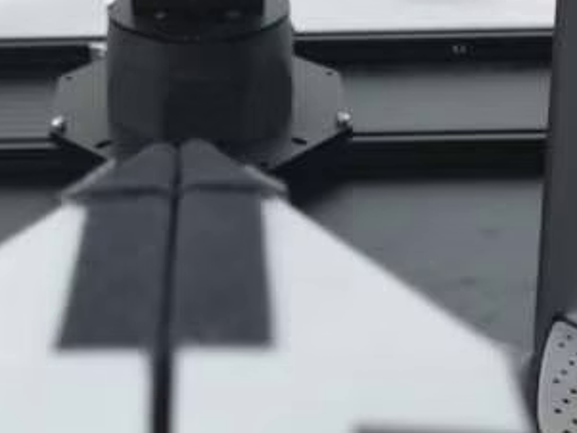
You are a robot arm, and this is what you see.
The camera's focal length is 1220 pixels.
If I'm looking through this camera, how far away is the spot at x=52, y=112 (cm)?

81.2cm

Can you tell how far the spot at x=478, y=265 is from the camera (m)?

0.726m

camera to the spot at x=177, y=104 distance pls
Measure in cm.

76.6cm

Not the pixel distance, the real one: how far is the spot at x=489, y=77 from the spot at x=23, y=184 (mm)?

364mm

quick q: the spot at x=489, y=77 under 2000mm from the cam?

yes

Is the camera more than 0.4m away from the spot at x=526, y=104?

yes

